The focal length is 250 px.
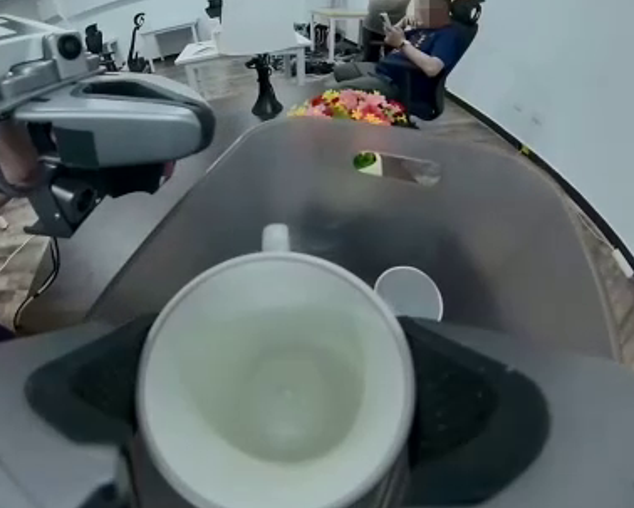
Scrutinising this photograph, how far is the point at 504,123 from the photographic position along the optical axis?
1.970 m

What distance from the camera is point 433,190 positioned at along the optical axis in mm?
226

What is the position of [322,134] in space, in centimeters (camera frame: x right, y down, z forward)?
(0.8, -10.5, 20.9)

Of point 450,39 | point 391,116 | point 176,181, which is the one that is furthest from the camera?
point 450,39

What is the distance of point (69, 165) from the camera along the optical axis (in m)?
0.085

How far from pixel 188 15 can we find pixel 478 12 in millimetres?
4852

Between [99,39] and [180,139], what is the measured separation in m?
5.148

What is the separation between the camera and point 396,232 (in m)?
0.273

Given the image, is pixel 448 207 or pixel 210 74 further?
pixel 210 74

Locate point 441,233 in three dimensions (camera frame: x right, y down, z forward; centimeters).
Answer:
(13.1, -1.7, 25.9)

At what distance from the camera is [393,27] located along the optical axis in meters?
1.072

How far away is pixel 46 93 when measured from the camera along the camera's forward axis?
2.85 inches

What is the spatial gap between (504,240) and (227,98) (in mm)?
874

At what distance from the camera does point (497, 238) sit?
22.3 cm

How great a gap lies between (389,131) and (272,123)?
3.96 inches

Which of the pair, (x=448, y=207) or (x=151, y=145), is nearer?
(x=151, y=145)

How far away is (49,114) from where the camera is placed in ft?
0.217

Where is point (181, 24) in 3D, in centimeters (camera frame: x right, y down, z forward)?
(-227.0, -394.8, 282.2)

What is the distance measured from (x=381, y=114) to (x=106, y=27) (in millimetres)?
5974

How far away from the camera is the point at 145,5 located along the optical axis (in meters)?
2.457

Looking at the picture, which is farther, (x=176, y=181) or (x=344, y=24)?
(x=344, y=24)

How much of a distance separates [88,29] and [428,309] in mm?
5327

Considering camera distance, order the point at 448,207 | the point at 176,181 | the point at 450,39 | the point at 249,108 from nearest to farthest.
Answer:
the point at 448,207 < the point at 176,181 < the point at 249,108 < the point at 450,39
